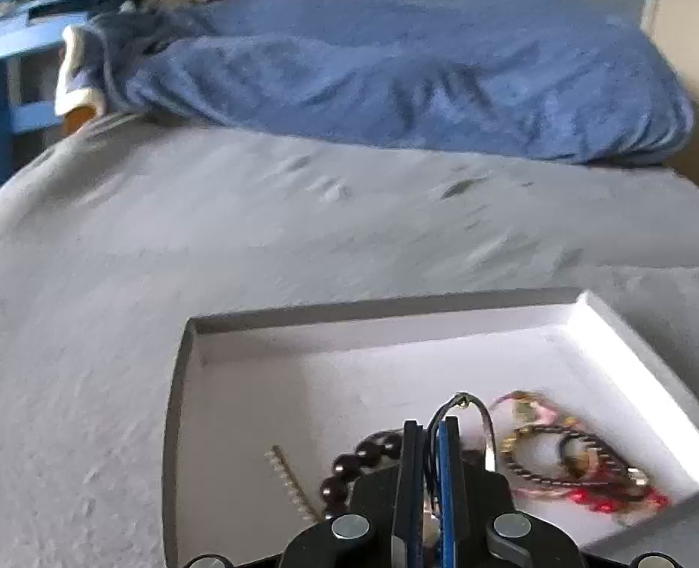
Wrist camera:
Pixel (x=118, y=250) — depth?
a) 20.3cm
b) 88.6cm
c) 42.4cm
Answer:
c
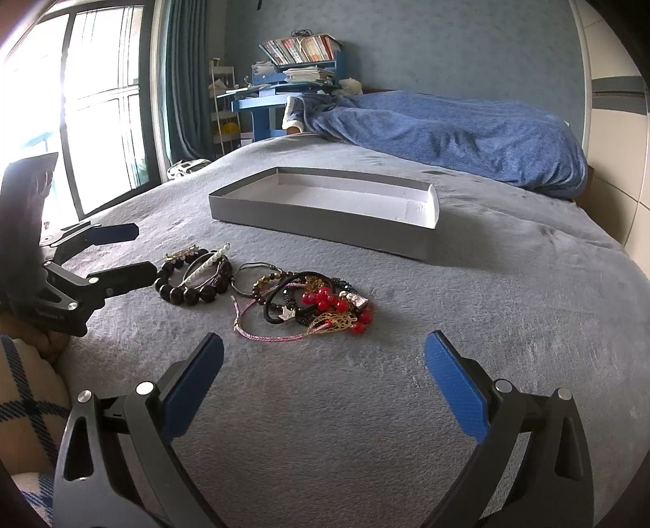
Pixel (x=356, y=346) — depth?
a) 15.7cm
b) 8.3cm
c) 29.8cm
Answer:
a
